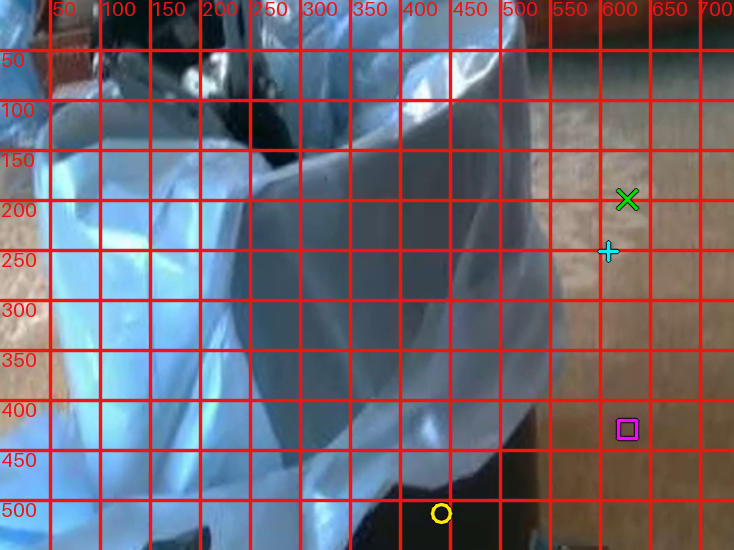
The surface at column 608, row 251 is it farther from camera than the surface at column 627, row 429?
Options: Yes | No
Yes
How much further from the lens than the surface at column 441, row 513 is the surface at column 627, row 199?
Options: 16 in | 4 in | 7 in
16 in
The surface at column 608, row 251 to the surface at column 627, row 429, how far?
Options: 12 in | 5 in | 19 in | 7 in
7 in
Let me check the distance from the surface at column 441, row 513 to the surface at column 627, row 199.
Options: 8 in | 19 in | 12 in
19 in
